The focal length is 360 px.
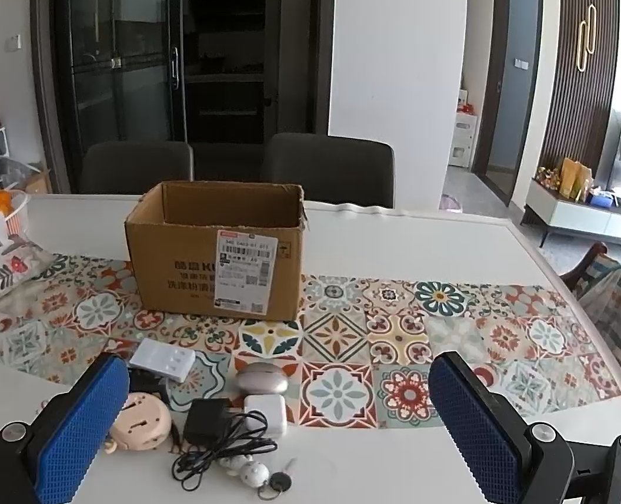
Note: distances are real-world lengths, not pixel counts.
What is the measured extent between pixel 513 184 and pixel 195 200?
3057mm

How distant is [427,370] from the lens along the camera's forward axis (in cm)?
45.2

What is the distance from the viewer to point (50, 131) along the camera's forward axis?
155.5cm

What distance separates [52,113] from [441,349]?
2128 mm

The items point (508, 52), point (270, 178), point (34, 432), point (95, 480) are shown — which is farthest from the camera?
point (508, 52)

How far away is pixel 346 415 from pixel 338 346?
4.44 inches

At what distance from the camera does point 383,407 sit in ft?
1.312

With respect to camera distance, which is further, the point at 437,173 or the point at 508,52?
the point at 508,52

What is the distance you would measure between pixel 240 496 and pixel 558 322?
0.584 m

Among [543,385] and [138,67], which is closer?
[543,385]

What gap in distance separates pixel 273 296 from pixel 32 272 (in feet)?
1.523

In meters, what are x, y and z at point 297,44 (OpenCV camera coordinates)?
(-0.043, -1.013, 1.564)

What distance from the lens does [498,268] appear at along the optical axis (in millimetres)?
676

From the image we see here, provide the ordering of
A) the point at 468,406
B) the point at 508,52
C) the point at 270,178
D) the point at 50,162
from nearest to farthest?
the point at 468,406, the point at 270,178, the point at 50,162, the point at 508,52

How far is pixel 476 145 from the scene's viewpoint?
3546mm

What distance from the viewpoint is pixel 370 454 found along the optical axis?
1.131ft

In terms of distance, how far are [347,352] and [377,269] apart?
210 mm

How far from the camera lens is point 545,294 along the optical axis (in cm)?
60.7

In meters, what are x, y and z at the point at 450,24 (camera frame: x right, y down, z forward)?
(0.647, -1.006, 1.301)

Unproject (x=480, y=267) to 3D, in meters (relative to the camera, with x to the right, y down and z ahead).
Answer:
(0.343, 0.031, 0.675)

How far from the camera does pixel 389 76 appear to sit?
1.449 meters

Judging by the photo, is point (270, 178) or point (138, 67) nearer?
point (270, 178)

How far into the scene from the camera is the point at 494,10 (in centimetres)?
275.8
